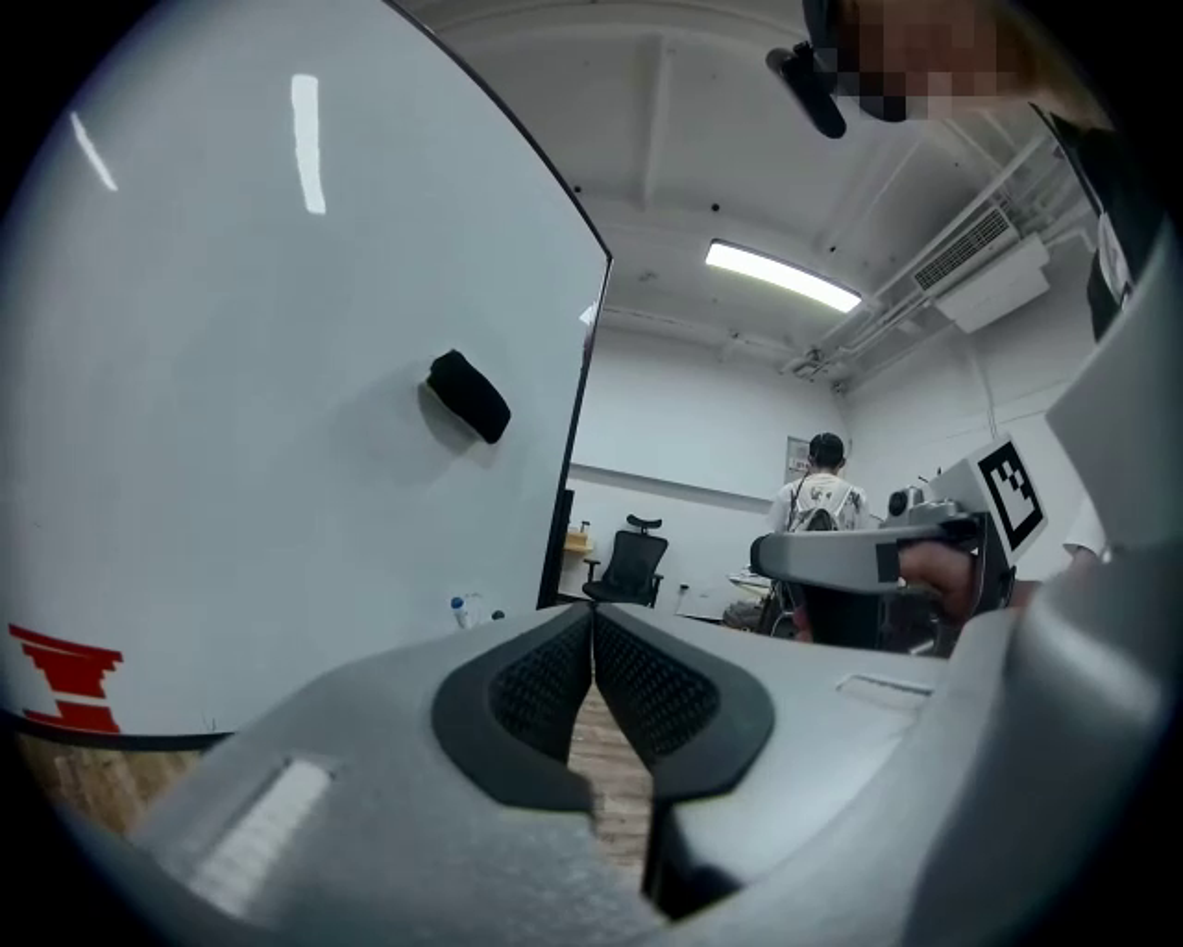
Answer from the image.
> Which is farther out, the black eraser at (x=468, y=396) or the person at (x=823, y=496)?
Probably the person.
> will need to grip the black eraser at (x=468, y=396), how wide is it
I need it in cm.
Roughly 5.7 cm.
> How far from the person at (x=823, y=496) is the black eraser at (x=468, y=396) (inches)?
About 57.6 in.
